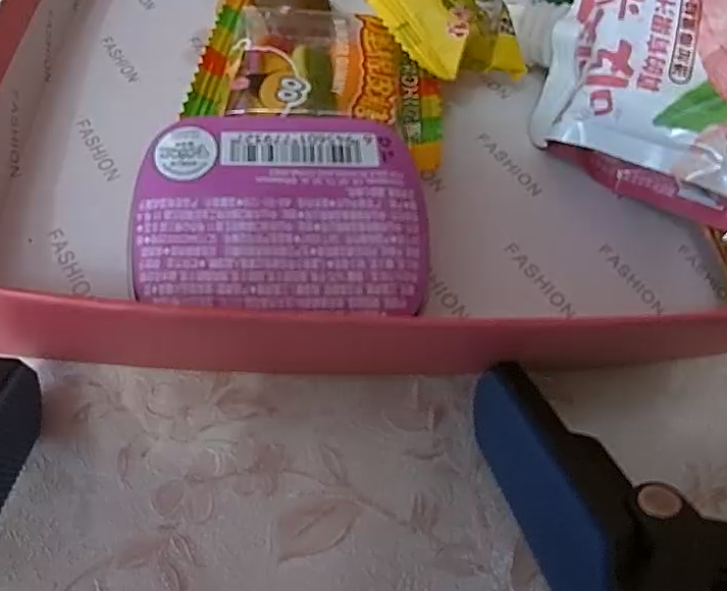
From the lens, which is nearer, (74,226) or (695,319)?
(695,319)

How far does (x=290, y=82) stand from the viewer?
0.442 feet

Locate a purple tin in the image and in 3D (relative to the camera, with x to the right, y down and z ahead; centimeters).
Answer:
(279, 218), at (-1.6, -1.4, 11.5)

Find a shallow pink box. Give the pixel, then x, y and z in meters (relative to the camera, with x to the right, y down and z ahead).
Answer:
(176,336), at (-0.032, 0.008, 0.104)

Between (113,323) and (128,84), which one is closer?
(113,323)

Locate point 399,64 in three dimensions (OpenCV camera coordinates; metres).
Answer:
(0.010, -0.054, 0.140)

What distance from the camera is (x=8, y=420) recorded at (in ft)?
0.303

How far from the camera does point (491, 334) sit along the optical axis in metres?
0.108

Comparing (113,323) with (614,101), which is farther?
(614,101)

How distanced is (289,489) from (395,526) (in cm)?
2.1

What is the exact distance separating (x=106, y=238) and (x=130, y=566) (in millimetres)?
73

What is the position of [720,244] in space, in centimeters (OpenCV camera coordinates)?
(9.5, -1.0, 14.5)

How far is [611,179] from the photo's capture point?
15.6 cm

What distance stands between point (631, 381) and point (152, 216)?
11.1 cm

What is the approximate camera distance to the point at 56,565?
0.098 metres

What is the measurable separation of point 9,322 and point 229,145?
5.5 centimetres

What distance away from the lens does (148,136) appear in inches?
5.80

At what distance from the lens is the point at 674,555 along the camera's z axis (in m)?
0.069

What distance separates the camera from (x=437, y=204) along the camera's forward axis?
0.492 feet
